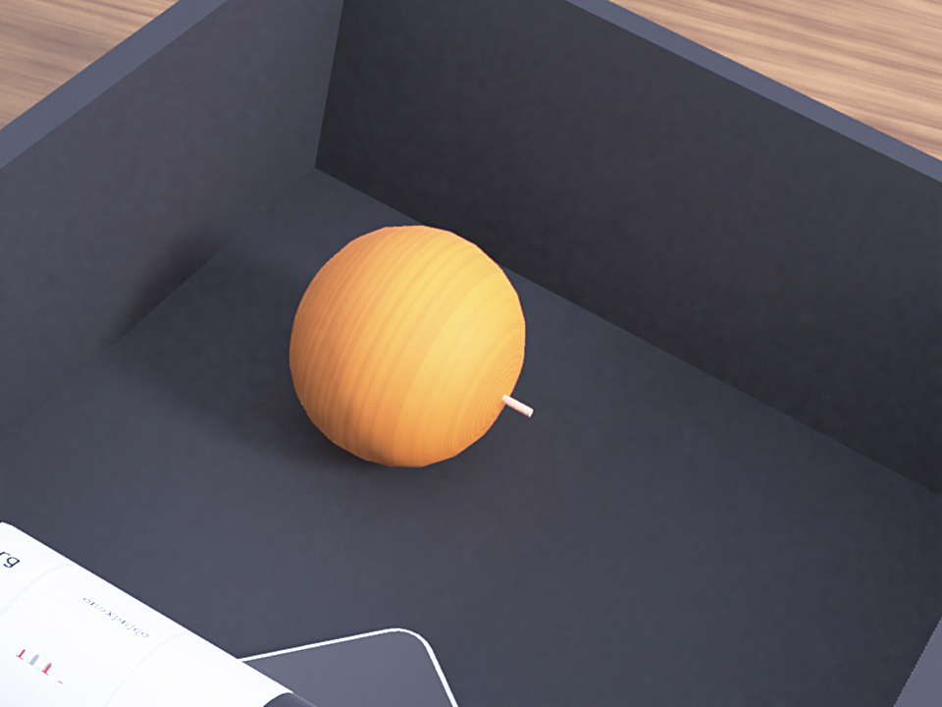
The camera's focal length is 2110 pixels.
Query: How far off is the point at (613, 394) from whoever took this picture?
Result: 73.6 cm
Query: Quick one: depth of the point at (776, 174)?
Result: 69.1 cm
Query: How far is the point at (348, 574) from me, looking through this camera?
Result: 65.6 cm
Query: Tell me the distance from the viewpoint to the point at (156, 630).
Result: 53.9 cm
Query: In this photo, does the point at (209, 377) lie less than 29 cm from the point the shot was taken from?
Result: no
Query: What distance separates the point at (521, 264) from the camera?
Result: 76.9 cm
